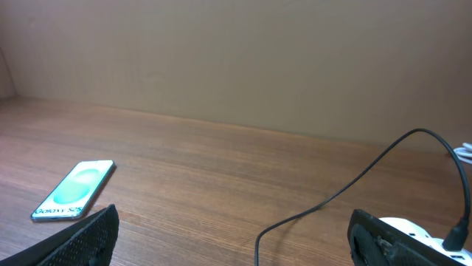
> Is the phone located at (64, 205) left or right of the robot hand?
left
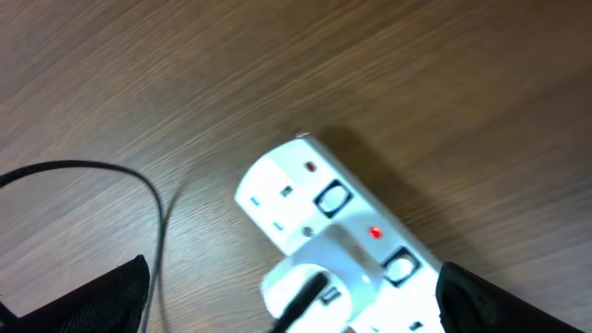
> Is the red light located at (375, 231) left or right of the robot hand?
right
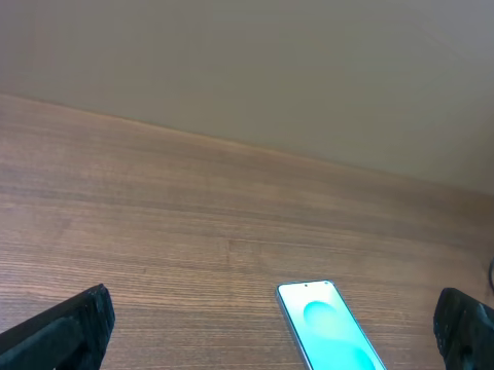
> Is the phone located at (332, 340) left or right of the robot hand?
right
